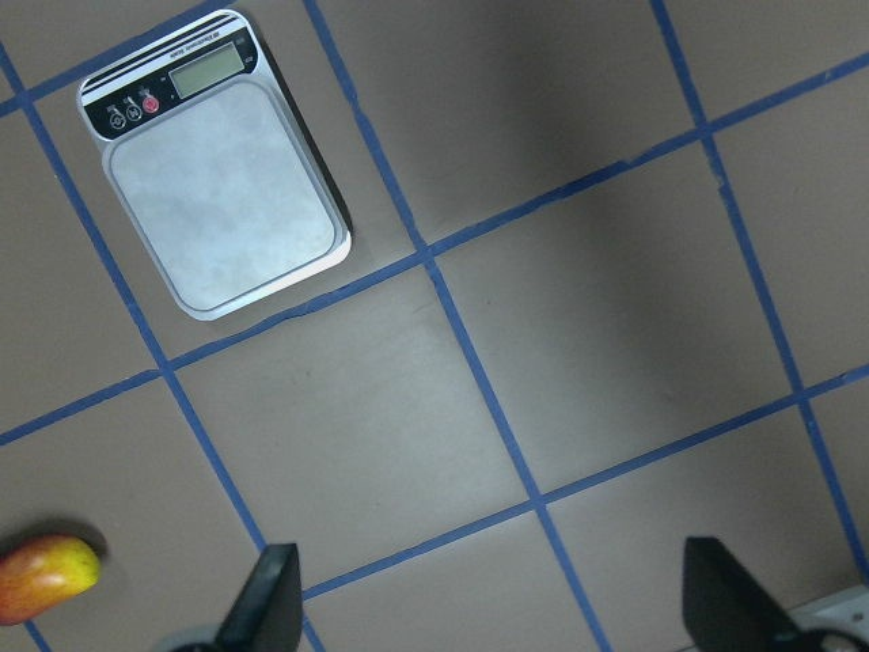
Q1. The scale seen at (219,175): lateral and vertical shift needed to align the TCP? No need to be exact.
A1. 18 centimeters to the left, then 14 centimeters up.

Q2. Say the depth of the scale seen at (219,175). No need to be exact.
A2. ~47 centimeters.

